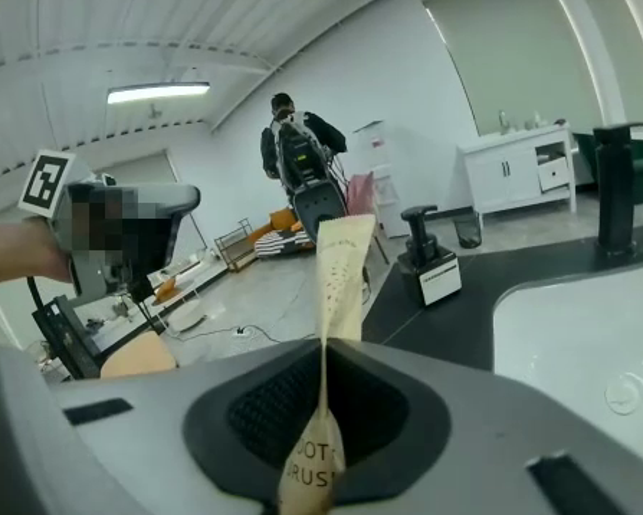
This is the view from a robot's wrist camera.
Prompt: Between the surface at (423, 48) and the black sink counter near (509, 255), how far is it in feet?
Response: 8.6 ft

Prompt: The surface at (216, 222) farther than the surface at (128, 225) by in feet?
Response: 12.2 ft

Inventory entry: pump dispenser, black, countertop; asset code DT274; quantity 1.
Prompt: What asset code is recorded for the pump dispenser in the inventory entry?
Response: The asset code recorded for the pump dispenser is DT274.

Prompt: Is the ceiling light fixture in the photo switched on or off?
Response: The ceiling light fixture is switched on.

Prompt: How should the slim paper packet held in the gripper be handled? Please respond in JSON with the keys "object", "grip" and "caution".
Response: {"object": "slim paper packet", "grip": "Hold it gently with light, even pressure.", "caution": "Avoid squeezing or twisting it, as the wrapper may crease or tear."}

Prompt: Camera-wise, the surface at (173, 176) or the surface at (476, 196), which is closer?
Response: the surface at (476, 196)

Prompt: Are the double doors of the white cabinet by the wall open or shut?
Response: The double doors of the white cabinet are shut.

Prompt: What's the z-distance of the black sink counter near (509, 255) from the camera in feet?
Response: 1.0 ft

